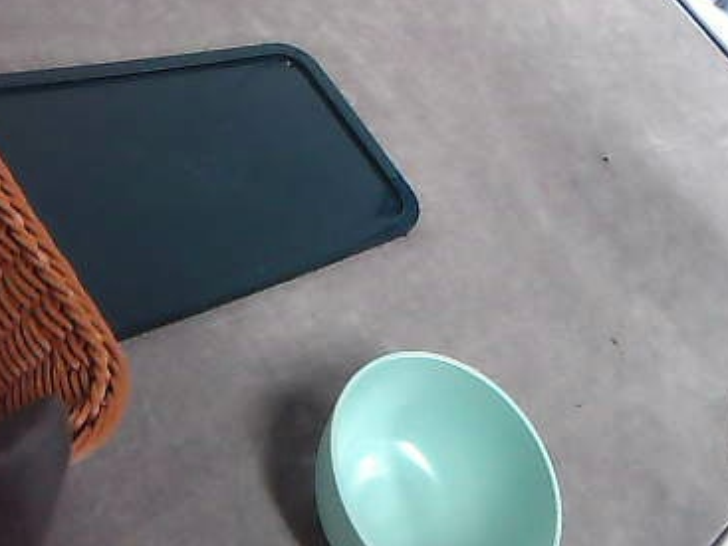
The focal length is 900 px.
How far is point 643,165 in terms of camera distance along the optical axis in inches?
30.34

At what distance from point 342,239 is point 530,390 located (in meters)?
0.15

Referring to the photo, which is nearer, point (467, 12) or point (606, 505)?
point (606, 505)

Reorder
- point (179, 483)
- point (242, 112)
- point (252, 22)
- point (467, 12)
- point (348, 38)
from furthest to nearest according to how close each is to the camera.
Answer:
point (467, 12) → point (348, 38) → point (252, 22) → point (242, 112) → point (179, 483)

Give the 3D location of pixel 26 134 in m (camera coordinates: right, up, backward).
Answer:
(-0.174, 0.072, -0.471)

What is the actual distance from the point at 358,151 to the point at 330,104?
0.04 meters

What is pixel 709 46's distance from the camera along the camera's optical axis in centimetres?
99.9

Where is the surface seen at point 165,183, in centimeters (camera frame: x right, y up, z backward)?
(-10.8, 4.9, -49.5)

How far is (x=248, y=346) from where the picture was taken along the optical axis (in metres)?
0.47

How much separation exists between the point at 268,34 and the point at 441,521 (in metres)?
0.35

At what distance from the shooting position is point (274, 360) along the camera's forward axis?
0.47 meters

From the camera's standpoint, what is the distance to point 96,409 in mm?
338

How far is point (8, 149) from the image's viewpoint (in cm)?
45.9

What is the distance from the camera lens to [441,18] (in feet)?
2.46

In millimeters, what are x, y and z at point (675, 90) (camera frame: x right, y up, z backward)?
(317, 185, -893)

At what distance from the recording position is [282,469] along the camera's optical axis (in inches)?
17.24

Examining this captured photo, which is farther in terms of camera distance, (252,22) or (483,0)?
(483,0)

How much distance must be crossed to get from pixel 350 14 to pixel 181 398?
371mm

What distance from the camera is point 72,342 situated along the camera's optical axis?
1.164ft

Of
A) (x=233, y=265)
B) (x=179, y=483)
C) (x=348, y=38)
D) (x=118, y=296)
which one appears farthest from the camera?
(x=348, y=38)

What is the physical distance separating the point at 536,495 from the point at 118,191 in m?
0.26

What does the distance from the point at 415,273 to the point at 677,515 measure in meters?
0.21
